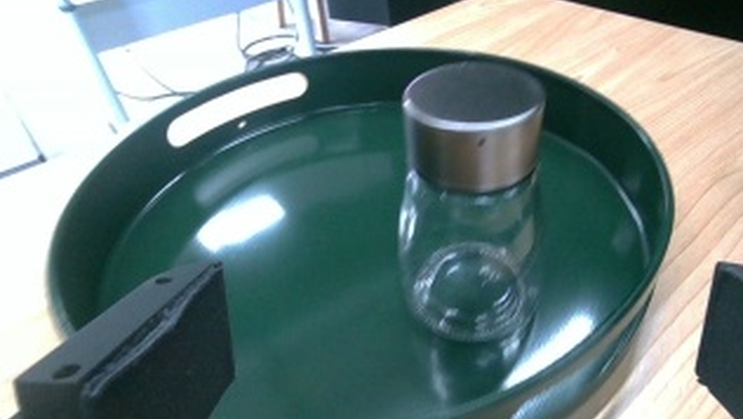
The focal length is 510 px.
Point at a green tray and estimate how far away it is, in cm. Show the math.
Pixel: (363, 406)
Edge pixels: (50, 269), (657, 269)
Span in the image = 657 - 50 = 607 px
Physical span: about 25.8 cm
Distance from the camera = focal length * physical span / span in the image = 510 * 25.8 / 607 = 21.7 cm
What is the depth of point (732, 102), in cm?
38.7
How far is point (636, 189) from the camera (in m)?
0.285
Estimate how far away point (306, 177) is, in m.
0.340
